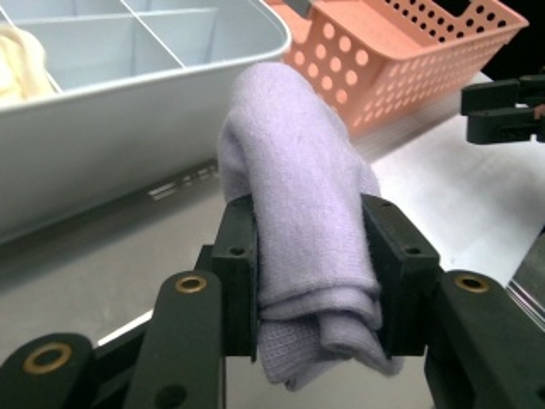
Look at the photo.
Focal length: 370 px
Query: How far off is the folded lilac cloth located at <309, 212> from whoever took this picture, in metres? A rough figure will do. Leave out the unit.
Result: 0.08
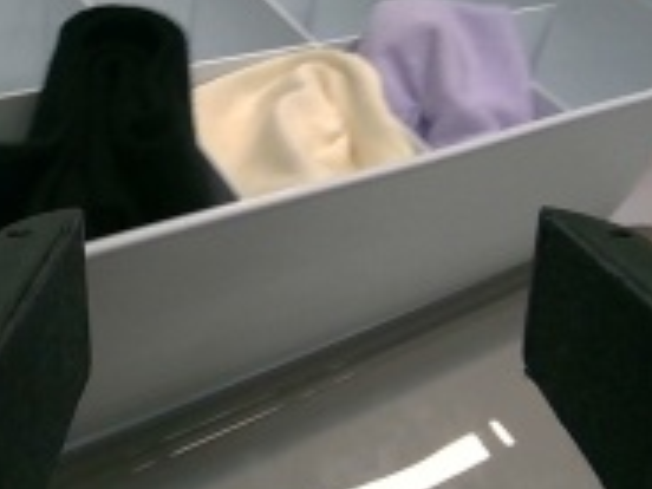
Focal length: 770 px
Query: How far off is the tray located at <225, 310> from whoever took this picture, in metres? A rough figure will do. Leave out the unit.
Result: 0.18
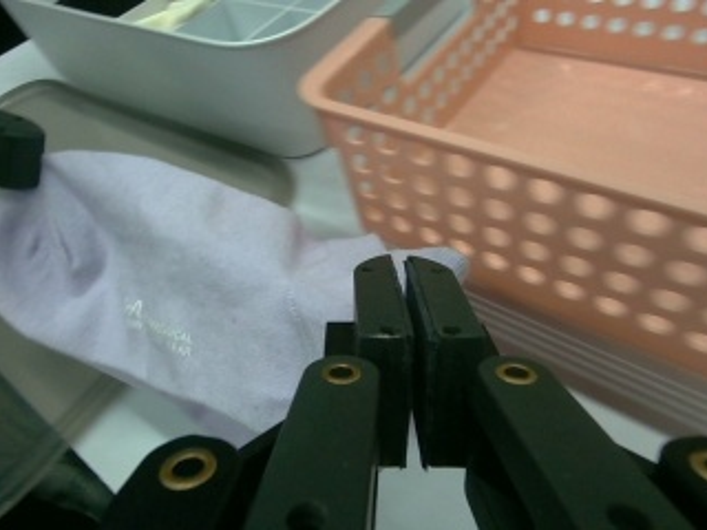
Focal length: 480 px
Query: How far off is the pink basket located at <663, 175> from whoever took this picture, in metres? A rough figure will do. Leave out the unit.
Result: 0.23
